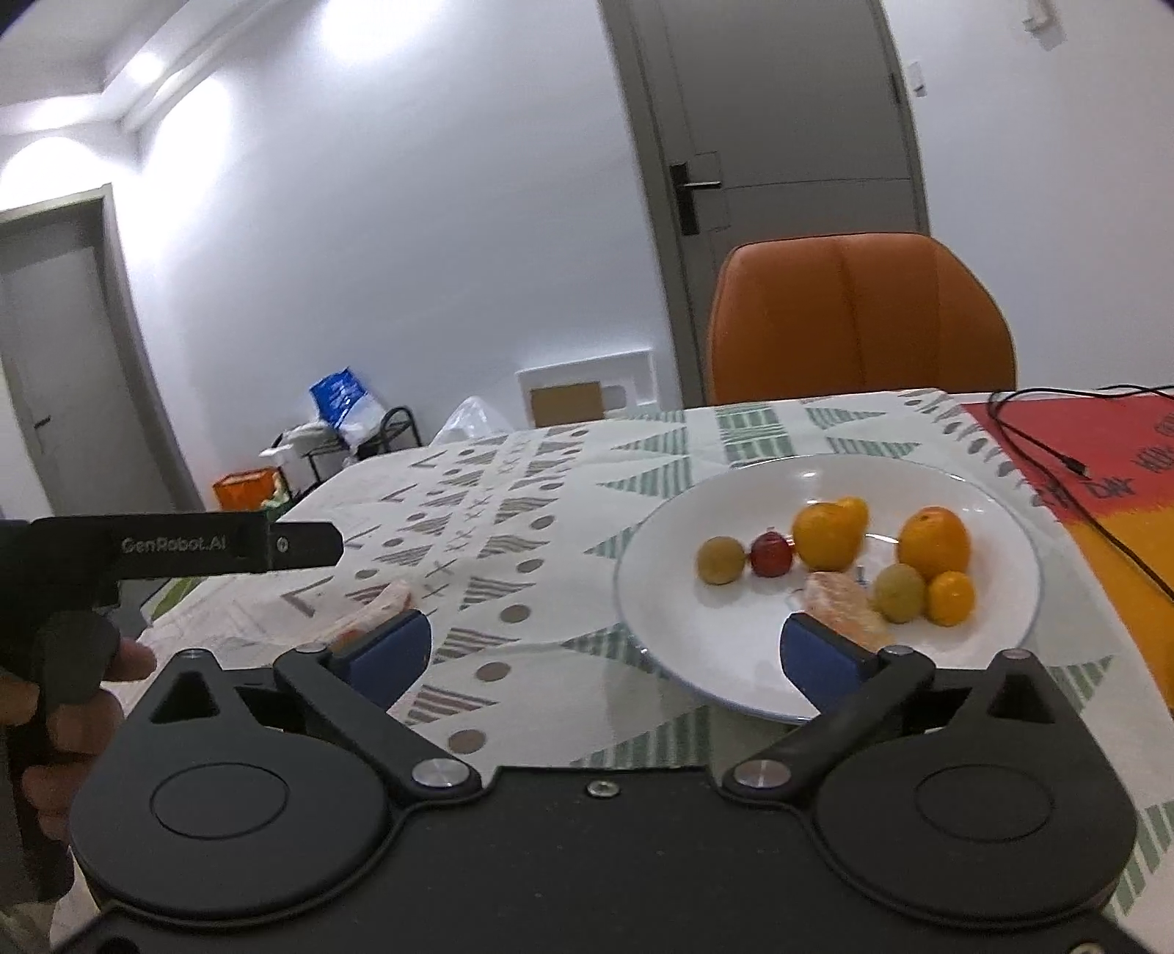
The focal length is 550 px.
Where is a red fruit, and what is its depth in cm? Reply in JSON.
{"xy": [772, 555], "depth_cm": 27.5}
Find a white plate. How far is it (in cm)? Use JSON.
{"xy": [715, 637], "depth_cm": 24.9}
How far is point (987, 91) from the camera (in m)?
0.75
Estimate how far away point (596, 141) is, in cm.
144.3
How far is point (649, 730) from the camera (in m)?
0.21
